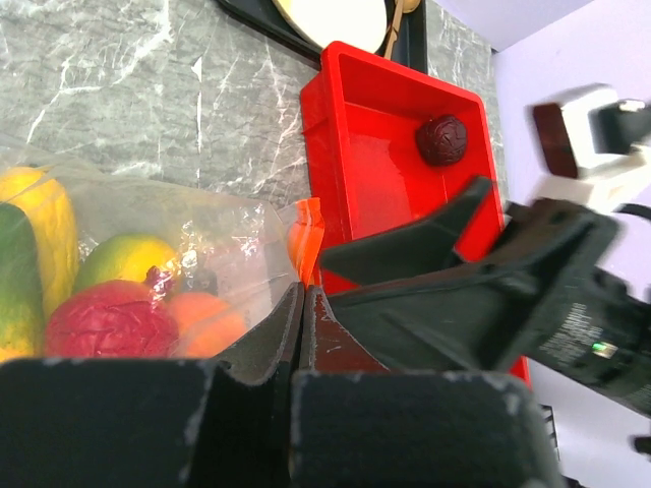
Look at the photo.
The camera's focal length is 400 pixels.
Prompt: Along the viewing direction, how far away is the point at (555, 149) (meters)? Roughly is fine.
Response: 0.20

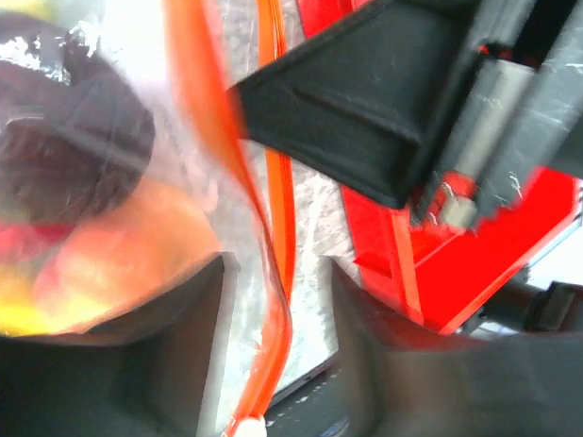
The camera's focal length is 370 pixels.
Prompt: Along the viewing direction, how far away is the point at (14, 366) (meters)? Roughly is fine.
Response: 0.05

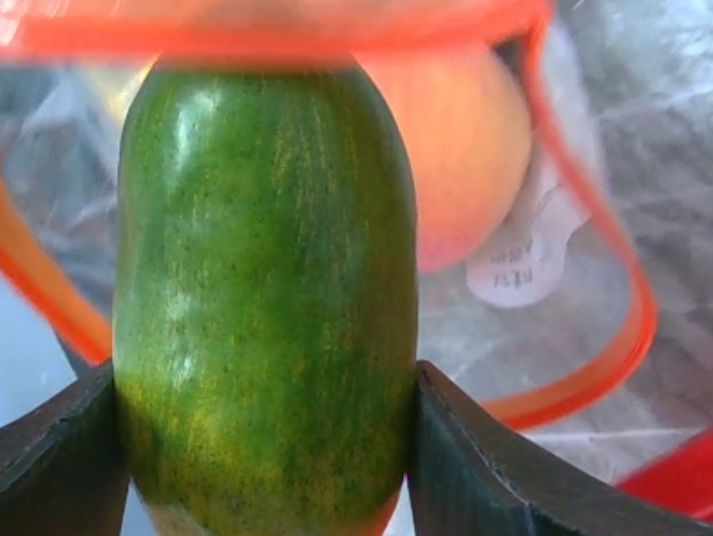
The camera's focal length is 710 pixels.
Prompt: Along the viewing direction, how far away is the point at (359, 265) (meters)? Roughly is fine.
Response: 0.11

